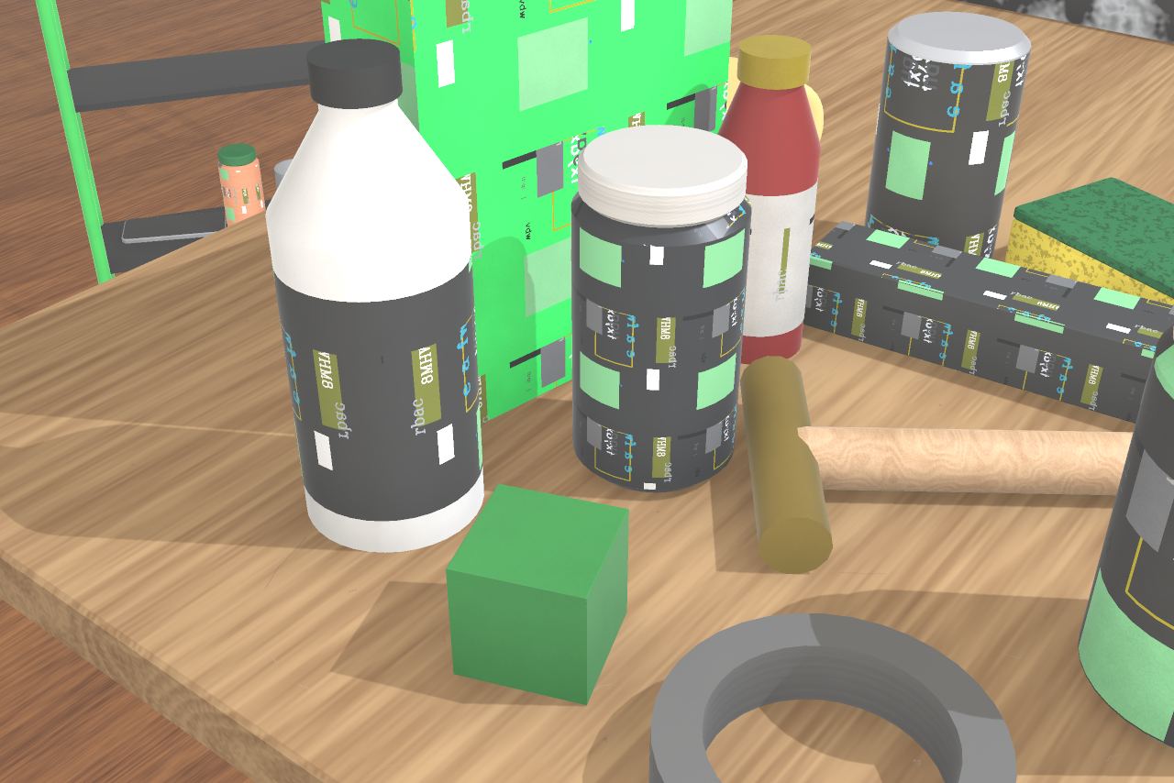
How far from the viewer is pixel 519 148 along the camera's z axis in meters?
0.53

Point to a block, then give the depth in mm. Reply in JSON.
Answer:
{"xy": [538, 592], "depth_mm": 423}

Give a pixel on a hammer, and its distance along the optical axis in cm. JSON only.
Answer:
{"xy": [891, 463], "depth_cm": 52.3}

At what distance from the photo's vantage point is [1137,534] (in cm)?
40.6

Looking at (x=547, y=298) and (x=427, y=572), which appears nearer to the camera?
(x=427, y=572)

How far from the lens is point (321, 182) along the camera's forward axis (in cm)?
44.2

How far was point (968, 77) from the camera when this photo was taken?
0.62m

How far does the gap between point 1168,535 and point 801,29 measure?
699 millimetres

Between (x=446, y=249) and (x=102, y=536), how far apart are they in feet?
0.60

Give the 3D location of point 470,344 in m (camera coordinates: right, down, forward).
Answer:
(-0.042, -0.017, 0.488)

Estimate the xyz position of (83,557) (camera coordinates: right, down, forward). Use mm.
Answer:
(-188, 62, 506)

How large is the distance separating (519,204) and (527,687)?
196 mm

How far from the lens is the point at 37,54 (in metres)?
3.62

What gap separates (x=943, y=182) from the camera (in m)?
0.65

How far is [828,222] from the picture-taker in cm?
74.4

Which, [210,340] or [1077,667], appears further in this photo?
[210,340]

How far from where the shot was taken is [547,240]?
56.0 cm

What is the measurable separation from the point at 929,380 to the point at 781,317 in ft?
0.24

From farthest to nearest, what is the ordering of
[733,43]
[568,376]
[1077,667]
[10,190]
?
[10,190]
[733,43]
[568,376]
[1077,667]
